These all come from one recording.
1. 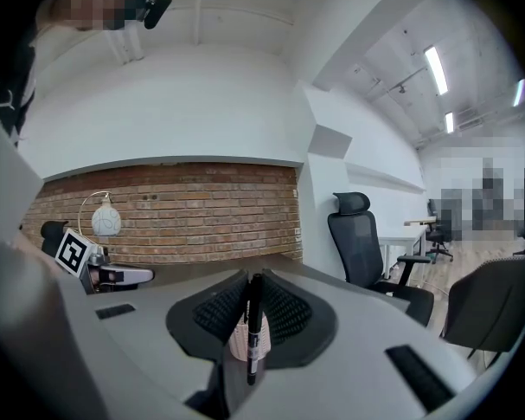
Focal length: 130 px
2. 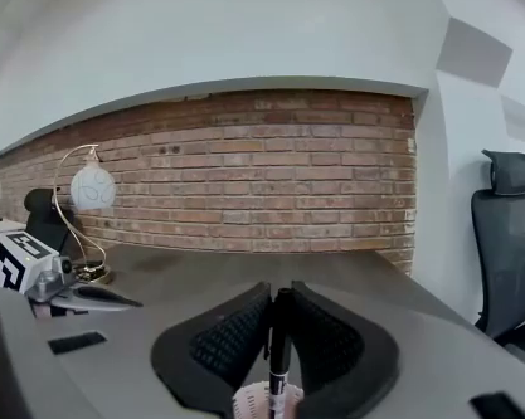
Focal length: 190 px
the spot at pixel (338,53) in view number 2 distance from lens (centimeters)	53.8
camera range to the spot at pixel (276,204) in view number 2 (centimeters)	77.5
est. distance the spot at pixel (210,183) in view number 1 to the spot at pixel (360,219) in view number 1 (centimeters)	111.5
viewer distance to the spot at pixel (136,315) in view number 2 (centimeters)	38.7
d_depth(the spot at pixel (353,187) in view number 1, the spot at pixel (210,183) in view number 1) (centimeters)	50.3
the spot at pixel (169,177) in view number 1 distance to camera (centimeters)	77.9
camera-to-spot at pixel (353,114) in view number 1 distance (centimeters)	141.8
